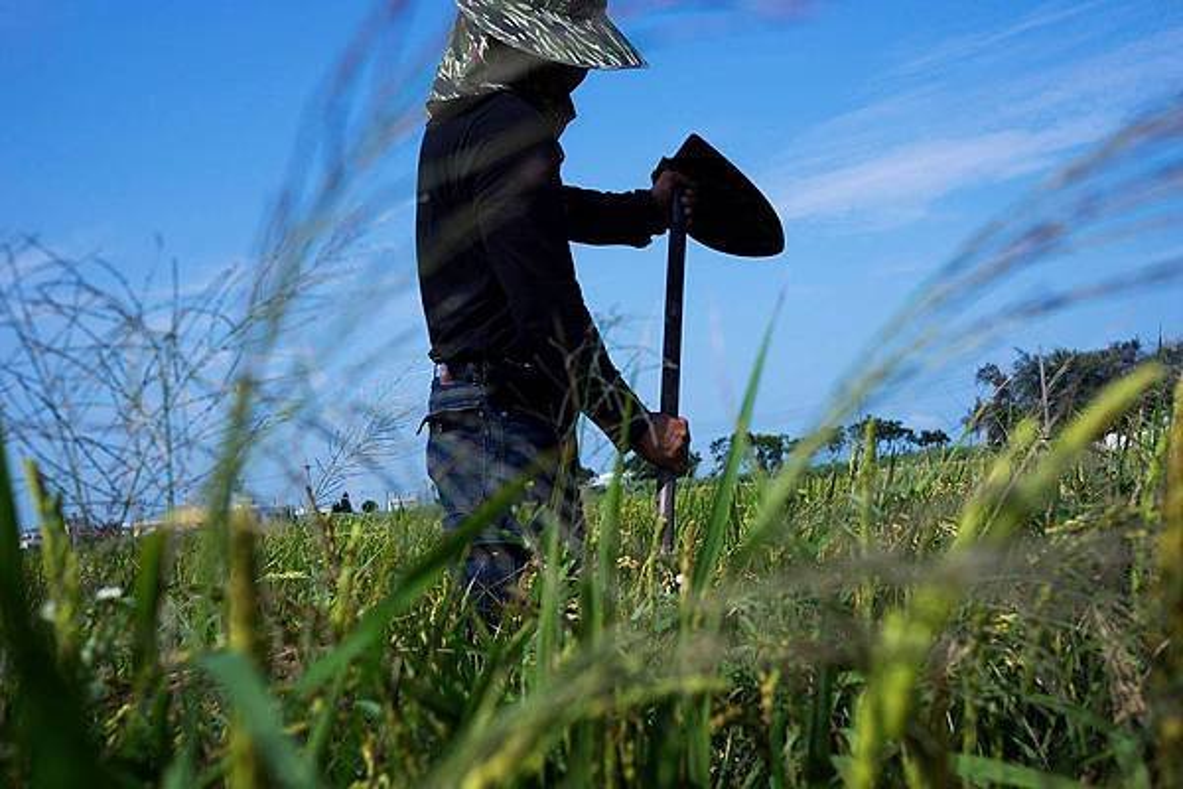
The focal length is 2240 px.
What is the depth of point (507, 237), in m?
3.52
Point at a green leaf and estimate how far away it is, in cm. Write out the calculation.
Location: (730, 476)
Edges: (696, 594), (777, 306)
Apparent span = sqrt((777 - 696)^2 + (594 - 306)^2) = 299 px
True span ≈ 27.2 cm
Distance = focal length * true span / apparent span = 2240 * 27.2 / 299 = 203.8 cm
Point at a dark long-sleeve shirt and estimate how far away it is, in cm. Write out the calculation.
Location: (519, 257)
Edges: (464, 103), (622, 442)
Apparent span = sqrt((622 - 464)^2 + (442 - 103)^2) = 374 px
True span ≈ 59.6 cm
Distance = focal length * true span / apparent span = 2240 * 59.6 / 374 = 357.0 cm
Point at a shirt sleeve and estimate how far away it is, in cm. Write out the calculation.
Location: (549, 285)
Edges: (501, 146), (624, 446)
Apparent span = sqrt((624 - 501)^2 + (446 - 146)^2) = 324 px
True span ≈ 51.0 cm
Distance = focal length * true span / apparent span = 2240 * 51.0 / 324 = 352.6 cm
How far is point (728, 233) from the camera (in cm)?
412.6
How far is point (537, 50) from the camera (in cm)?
348.5
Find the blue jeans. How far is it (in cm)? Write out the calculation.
Location: (495, 464)
Edges: (472, 383), (513, 596)
Apparent span = sqrt((513 - 472)^2 + (596 - 383)^2) = 217 px
True span ≈ 34.0 cm
Distance = focal length * true span / apparent span = 2240 * 34.0 / 217 = 351.0 cm
